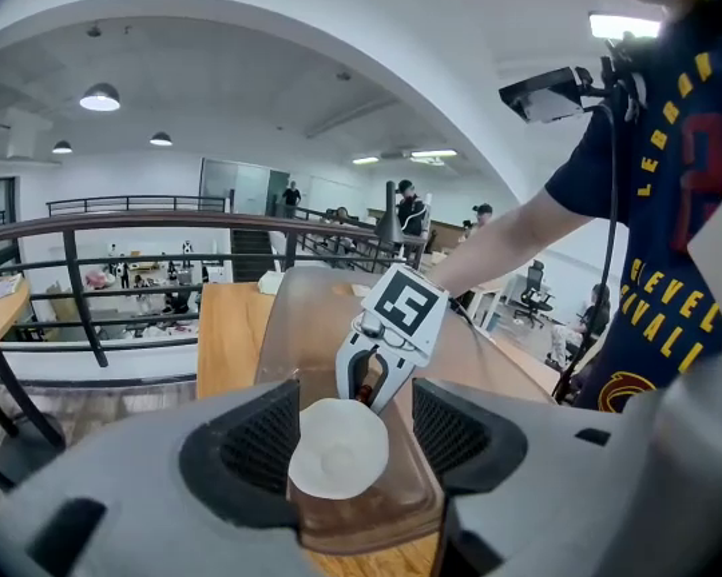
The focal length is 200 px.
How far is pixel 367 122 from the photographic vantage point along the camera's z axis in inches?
147.93

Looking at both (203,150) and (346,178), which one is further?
(346,178)

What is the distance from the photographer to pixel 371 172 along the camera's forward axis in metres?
5.99

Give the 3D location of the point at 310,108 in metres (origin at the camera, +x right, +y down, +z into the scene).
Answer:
(-1.071, -3.950, 3.424)

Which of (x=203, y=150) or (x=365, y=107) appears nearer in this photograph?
(x=365, y=107)

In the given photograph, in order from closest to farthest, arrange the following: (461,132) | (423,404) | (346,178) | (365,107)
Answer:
(423,404), (461,132), (365,107), (346,178)

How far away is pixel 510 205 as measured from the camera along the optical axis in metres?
3.56

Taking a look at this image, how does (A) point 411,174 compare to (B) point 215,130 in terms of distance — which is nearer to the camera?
(B) point 215,130

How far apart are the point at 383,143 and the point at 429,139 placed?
1.35 meters

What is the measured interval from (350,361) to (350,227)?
1.26 m

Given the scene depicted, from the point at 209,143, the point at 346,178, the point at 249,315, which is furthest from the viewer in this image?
the point at 346,178

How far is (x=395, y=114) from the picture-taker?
3161 mm

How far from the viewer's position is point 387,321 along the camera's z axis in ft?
0.69

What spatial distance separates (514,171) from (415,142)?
102.70 inches

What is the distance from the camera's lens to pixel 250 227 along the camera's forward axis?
0.99m

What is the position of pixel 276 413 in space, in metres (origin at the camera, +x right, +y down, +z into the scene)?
(-0.032, 0.048, 0.066)

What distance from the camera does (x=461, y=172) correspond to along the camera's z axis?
14.482ft

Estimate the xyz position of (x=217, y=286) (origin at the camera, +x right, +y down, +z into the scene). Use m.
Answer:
(-0.548, -0.005, 0.668)

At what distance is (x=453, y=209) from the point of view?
4.76m

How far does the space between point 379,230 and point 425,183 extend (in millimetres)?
5435

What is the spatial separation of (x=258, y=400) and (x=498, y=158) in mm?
3274

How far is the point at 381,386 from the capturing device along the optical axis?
8.93 inches

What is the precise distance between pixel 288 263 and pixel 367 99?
3883mm
